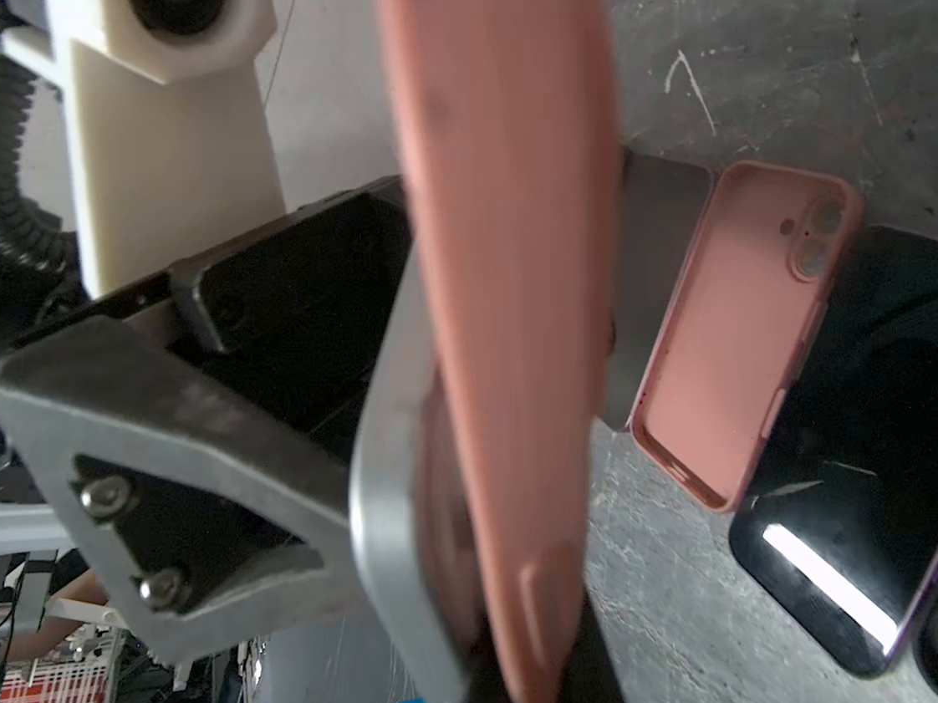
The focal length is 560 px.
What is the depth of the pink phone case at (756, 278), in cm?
26.4
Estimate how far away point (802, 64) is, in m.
0.28
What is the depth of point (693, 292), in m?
0.30
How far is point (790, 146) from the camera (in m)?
0.28
